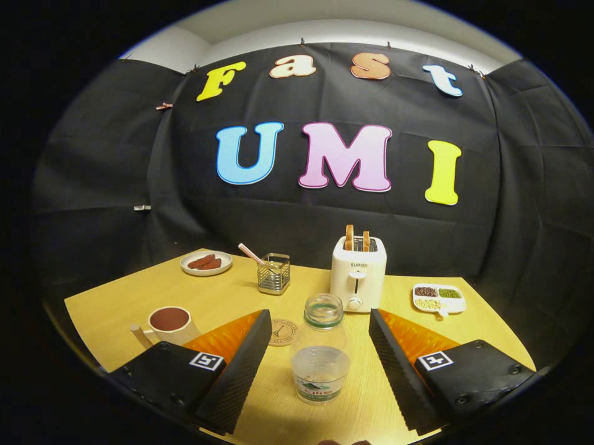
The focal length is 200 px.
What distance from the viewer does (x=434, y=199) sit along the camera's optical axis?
636 millimetres

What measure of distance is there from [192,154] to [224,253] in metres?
0.605

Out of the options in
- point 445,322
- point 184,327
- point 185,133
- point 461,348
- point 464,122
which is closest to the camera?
point 461,348

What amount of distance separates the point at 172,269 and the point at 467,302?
38.22 inches

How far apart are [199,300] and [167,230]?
28.84 inches

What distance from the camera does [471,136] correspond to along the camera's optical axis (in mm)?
553

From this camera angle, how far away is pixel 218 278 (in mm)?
591

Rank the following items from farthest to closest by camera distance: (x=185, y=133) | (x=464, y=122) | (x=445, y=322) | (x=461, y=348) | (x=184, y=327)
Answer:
(x=185, y=133)
(x=464, y=122)
(x=445, y=322)
(x=184, y=327)
(x=461, y=348)

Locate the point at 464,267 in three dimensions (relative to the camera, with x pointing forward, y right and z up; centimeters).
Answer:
(62.6, 70.7, -21.9)

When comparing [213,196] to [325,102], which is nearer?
[325,102]

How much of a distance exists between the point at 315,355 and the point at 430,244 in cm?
72.0

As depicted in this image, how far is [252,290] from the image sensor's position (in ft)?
1.740

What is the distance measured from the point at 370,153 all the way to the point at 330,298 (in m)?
0.677

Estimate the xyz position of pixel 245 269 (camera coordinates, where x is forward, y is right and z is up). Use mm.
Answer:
(681, -185, -185)

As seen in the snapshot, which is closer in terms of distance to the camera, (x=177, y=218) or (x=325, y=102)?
(x=325, y=102)

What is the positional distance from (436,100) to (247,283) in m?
1.132

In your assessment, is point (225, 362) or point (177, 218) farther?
point (177, 218)

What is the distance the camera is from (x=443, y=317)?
1.100ft

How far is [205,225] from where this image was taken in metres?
0.918

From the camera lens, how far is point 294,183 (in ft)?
2.482

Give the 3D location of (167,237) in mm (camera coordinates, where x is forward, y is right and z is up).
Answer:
(989, -749, -84)

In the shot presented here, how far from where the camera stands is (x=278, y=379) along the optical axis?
0.215 meters

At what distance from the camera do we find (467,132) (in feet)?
1.827
